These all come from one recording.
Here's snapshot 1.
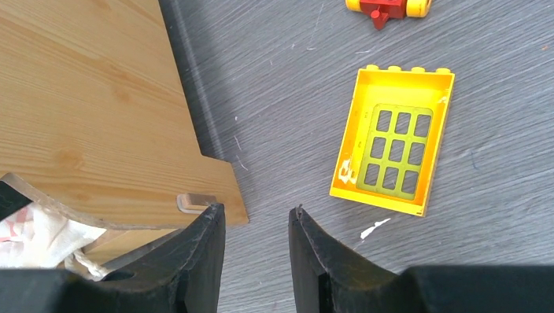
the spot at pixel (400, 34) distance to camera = 28.0 centimeters
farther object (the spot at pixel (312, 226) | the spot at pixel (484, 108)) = the spot at pixel (484, 108)
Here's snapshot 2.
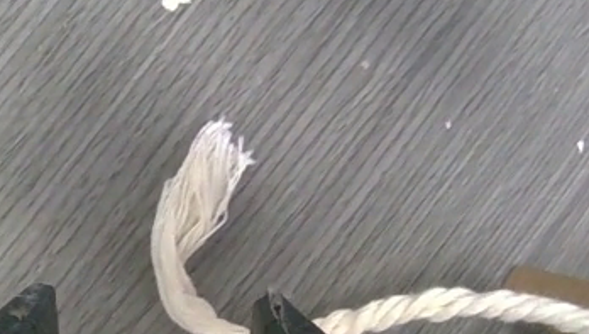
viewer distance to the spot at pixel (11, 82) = 16.5 centimeters
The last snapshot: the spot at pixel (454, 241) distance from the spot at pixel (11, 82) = 12.8 centimeters
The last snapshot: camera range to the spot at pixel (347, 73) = 20.1 centimeters
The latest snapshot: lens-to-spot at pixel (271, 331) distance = 11.8 centimeters
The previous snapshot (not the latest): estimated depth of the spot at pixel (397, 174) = 26.3 centimeters
